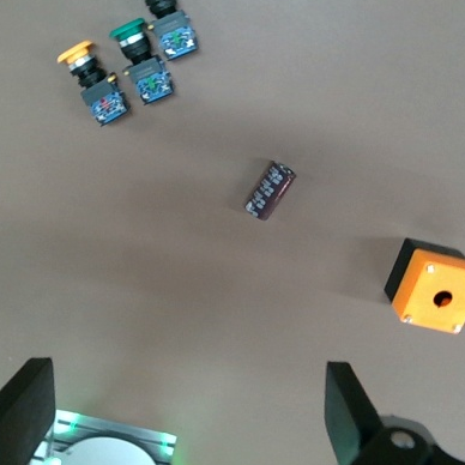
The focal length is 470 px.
am i left of the green button at <128, 31> no
Along the direction of approach, how far does the green button at <128, 31> lie ahead of the tips? Tell me briefly. Still 30.5cm.
How far is the green button at <128, 31> from the tool's pointing line, up or down, in the wrist camera image? Tell me briefly. Just 19.2cm up.
